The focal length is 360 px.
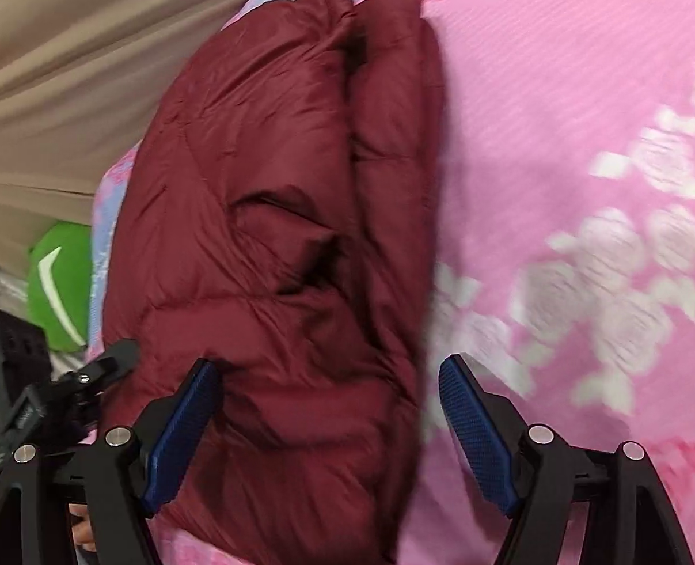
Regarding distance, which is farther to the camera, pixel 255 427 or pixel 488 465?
pixel 255 427

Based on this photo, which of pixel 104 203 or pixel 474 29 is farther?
pixel 104 203

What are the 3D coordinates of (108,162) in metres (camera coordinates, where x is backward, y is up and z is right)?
(-0.649, 0.274, -0.542)

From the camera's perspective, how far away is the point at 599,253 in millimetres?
93

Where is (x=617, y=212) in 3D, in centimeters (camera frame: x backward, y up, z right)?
(-9.1, 2.2, 8.9)

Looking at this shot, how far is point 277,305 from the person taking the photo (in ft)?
0.397

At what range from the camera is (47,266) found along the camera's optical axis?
71.5cm

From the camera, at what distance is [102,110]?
0.518 m

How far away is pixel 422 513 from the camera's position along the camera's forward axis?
4.19 inches

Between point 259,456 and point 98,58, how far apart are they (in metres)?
0.669

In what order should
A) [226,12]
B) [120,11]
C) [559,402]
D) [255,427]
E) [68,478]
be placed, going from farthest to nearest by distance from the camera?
[226,12] → [120,11] → [255,427] → [559,402] → [68,478]

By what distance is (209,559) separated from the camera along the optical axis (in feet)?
0.579

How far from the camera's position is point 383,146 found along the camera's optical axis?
0.434 ft

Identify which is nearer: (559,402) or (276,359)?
(559,402)

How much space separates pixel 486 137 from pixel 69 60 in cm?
67.2

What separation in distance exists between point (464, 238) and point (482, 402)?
0.220 feet

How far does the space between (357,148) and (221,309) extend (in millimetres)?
83

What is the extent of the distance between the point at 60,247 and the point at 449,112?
3.286ft

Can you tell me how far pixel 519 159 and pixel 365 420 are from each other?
0.111 meters

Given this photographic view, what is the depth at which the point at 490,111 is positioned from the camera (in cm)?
13.9

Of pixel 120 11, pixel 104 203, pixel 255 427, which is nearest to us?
pixel 255 427

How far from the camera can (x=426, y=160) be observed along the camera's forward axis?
134 millimetres

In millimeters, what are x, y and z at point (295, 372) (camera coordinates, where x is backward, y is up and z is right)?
(-116, -30, -17)
